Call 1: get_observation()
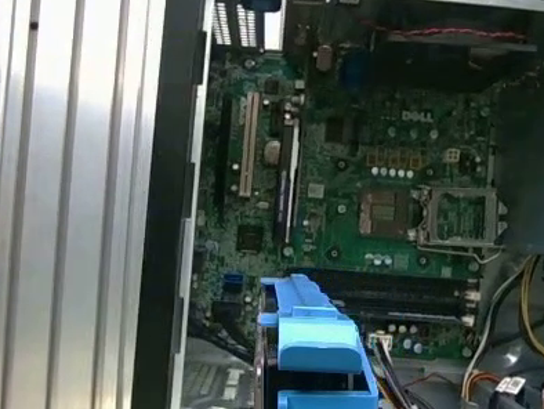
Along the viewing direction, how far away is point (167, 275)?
Approx. 0.302 metres.
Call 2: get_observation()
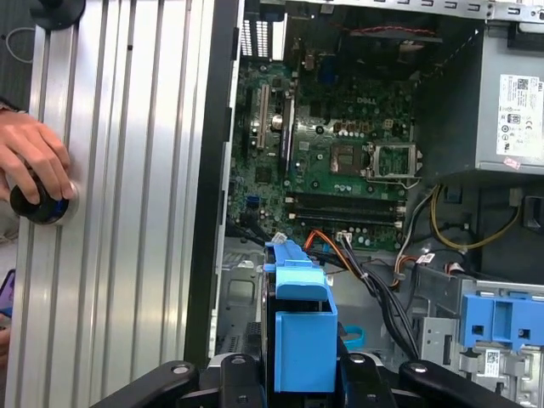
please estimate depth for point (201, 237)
Approx. 0.299 metres.
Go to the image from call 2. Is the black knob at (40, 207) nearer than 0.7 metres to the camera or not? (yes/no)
Yes.
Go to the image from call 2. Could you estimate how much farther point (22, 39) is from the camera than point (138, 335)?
Approx. 0.915 metres.
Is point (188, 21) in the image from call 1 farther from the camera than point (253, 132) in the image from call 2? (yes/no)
No.
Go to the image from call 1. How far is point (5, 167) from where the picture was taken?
Approx. 0.482 metres.
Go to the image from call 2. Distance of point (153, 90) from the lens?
Approx. 0.485 metres.
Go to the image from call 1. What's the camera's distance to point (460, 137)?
Approx. 0.465 metres.
